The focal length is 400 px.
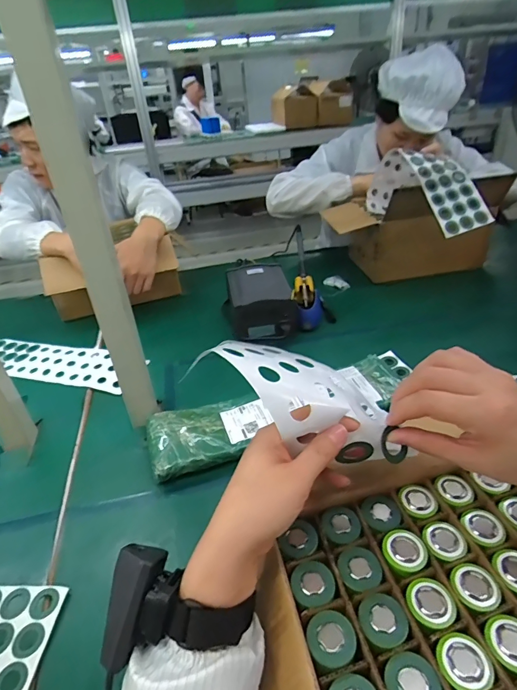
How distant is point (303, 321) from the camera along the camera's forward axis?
33.48 inches

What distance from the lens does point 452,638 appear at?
0.263 meters

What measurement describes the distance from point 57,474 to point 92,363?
0.267 metres

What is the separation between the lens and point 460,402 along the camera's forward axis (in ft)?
0.896

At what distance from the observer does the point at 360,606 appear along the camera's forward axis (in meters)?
0.286

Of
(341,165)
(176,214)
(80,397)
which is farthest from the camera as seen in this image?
(341,165)

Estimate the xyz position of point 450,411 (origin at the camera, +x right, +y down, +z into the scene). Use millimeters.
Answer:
(132, 45, 274)

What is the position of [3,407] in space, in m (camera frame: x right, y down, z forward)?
(-0.366, 0.090, 0.573)

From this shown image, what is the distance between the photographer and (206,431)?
597 millimetres

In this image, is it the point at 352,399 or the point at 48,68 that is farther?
the point at 48,68

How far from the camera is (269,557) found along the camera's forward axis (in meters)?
0.319

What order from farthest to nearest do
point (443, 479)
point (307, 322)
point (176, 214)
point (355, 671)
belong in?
point (176, 214)
point (307, 322)
point (443, 479)
point (355, 671)

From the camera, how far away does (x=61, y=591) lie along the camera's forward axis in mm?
449

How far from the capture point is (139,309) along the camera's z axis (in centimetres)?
105.4

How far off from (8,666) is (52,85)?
57.1cm

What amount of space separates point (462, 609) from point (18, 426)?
59.8cm

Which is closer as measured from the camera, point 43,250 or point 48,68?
point 48,68

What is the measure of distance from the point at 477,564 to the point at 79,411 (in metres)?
0.623

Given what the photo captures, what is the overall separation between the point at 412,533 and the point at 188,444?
340 mm

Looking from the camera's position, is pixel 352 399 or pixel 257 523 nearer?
pixel 257 523

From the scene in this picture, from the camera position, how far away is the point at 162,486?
56.1 cm

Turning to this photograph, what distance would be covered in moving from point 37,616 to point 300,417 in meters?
0.387

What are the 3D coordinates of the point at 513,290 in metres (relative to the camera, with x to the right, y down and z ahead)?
(0.612, -0.130, 0.958)
